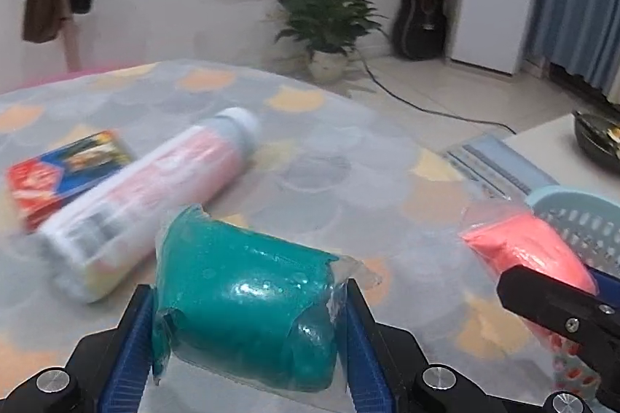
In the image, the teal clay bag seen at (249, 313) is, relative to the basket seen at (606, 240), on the left.
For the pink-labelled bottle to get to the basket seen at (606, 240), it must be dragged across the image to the right.
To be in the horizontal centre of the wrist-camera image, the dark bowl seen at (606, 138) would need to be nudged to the left.
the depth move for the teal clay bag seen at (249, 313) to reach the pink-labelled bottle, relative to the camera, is farther
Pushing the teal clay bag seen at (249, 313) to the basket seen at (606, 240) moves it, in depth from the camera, farther
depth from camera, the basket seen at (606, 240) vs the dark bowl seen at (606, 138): closer
